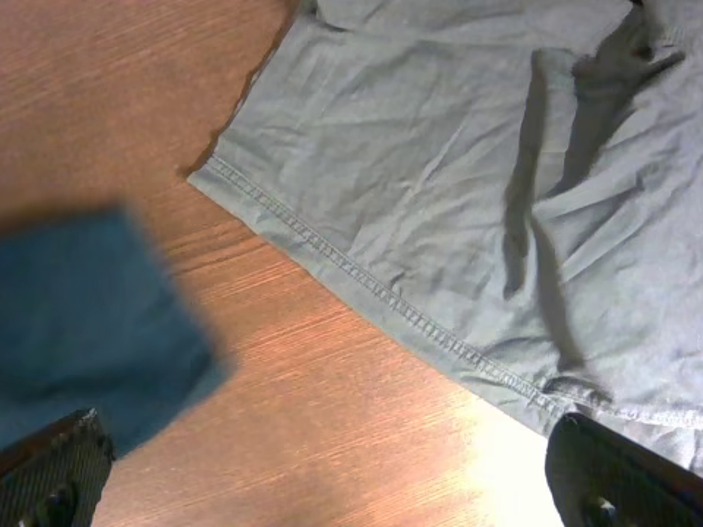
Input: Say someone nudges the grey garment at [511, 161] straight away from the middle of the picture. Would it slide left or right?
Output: Right
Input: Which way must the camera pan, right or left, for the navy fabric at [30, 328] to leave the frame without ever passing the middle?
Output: Right
